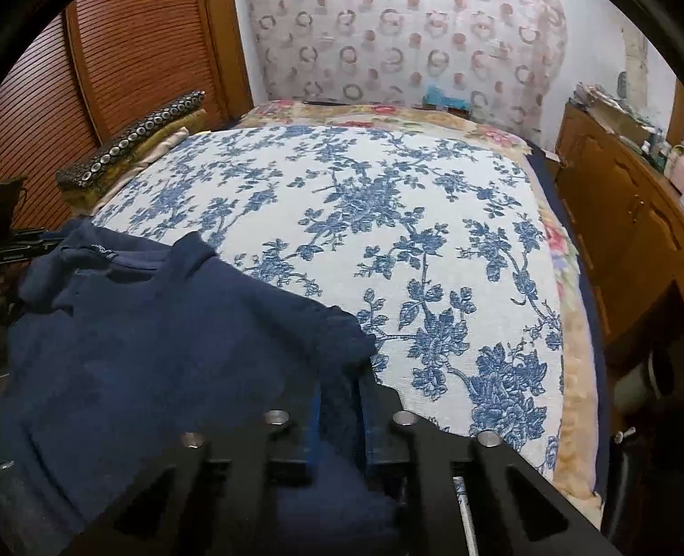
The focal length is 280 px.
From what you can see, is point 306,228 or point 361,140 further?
point 361,140

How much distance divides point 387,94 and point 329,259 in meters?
2.026

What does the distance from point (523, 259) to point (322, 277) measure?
0.501 ft

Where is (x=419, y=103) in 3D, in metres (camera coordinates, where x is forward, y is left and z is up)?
(1.671, -0.540, 1.244)

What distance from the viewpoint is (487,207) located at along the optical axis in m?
0.226

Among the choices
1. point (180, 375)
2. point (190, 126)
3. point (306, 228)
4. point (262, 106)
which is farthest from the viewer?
point (262, 106)

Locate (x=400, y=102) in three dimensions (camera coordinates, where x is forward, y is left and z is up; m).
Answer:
(1.719, -0.415, 1.272)

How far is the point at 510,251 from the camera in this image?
190mm

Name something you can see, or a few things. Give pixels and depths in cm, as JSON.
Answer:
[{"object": "garment", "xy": [162, 339], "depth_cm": 14.4}]

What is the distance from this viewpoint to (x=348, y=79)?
170.0cm

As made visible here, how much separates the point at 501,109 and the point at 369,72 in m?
0.953

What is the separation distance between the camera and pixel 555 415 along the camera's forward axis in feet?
0.360

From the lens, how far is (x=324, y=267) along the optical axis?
0.190m

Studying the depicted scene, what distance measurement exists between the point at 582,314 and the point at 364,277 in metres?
0.559

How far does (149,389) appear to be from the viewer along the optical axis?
122 millimetres

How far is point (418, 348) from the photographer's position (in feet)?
0.483

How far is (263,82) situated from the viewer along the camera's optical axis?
6.196 ft

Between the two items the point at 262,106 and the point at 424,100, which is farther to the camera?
the point at 424,100
